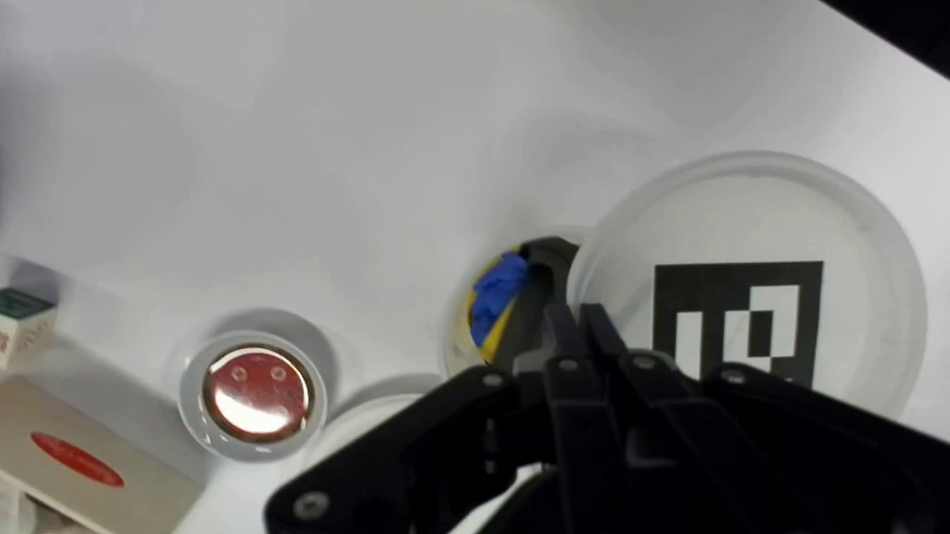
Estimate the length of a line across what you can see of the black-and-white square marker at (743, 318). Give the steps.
Real size ≈ 5.6 cm
Endpoints: (654, 313), (818, 324)
Apparent size = √((818 − 654)² + (324 − 313)²) = 164 px
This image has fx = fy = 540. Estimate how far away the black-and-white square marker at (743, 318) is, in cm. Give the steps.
Distance from the camera = focal length × real size / apparent size = 540 × 5.6 / 164 = 18.4 cm
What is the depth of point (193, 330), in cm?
32.6
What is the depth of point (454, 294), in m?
0.33
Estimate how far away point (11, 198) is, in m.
0.30
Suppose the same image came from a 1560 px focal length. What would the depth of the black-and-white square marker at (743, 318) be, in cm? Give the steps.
Distance from the camera = focal length × real size / apparent size = 1560 × 5.6 / 164 = 53.3 cm
